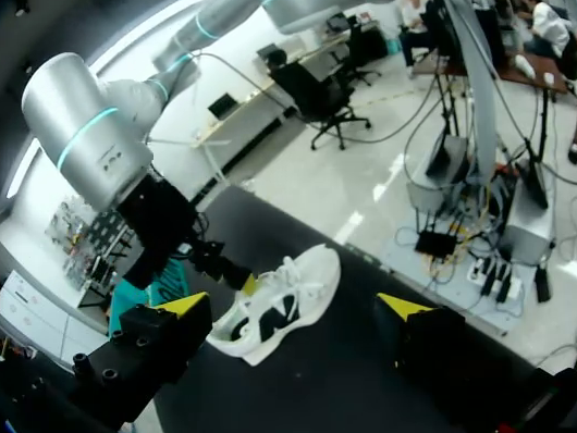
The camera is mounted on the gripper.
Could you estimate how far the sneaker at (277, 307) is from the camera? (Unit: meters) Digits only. 0.38
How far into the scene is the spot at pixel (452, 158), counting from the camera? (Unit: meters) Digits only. 0.91
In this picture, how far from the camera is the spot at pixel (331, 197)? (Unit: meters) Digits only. 1.77
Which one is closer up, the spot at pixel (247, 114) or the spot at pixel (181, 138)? spot at pixel (181, 138)
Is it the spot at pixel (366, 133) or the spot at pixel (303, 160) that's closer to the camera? spot at pixel (366, 133)
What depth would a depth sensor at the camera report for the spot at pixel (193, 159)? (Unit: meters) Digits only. 2.93
